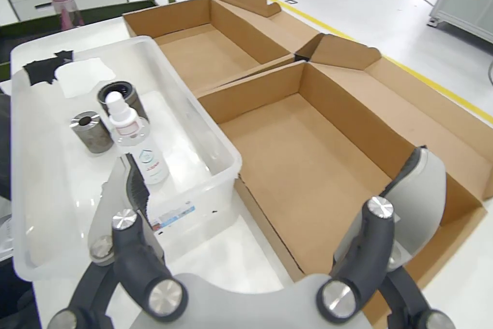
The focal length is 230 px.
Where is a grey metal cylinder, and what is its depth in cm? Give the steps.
Pixel: (88, 126)
Edges: (80, 113), (103, 152)
Span in the image = √((103 - 80)² + (152 - 113)²) = 45 px
True span ≈ 6.2 cm
Distance = focal length · true span / span in the image = 230 · 6.2 / 45 = 31.7 cm
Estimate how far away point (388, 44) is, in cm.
202.3
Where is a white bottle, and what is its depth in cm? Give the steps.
Pixel: (131, 135)
Edges: (120, 148), (149, 126)
Span in the image = √((149 - 120)² + (148 - 126)²) = 36 px
True span ≈ 3.8 cm
Distance = focal length · true span / span in the image = 230 · 3.8 / 36 = 24.3 cm
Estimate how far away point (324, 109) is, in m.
0.414
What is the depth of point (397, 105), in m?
0.421
